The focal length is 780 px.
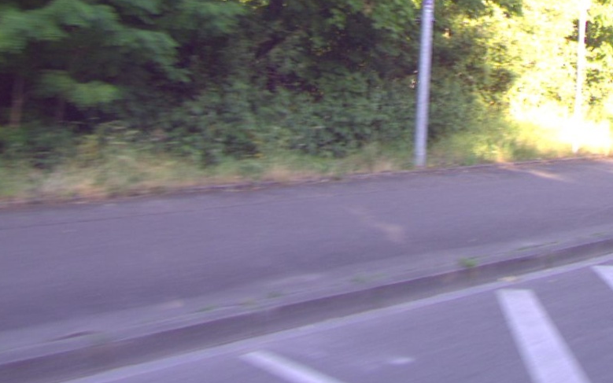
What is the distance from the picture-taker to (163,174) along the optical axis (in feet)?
28.2

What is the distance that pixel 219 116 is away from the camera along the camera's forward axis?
11.4 metres

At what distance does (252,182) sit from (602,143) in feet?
24.6

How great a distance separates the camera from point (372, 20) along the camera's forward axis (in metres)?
12.9

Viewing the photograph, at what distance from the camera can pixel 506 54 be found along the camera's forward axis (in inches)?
608

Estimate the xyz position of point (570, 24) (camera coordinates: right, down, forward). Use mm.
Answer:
(6061, -3664, 17451)

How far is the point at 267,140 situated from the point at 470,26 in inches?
315

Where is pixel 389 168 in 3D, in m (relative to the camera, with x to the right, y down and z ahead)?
(1.11, -0.30, 10.49)

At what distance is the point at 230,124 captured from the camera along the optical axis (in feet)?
36.8

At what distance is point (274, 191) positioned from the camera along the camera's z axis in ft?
28.8

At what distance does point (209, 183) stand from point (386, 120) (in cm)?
564

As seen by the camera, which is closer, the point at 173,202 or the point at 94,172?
the point at 173,202

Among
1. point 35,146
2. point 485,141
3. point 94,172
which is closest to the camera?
point 94,172

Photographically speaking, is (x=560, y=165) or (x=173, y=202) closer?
(x=173, y=202)

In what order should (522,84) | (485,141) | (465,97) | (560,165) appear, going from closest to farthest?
1. (560,165)
2. (485,141)
3. (465,97)
4. (522,84)

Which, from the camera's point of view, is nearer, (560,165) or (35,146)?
(35,146)

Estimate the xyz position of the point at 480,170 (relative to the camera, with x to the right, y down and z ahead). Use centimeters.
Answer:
(249, -30, 1115)

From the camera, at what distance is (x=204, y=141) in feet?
35.5

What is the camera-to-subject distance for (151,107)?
40.4 feet

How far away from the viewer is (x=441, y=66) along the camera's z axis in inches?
614

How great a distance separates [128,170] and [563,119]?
10.3 m

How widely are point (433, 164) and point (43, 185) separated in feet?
18.3

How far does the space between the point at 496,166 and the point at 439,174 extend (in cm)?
147
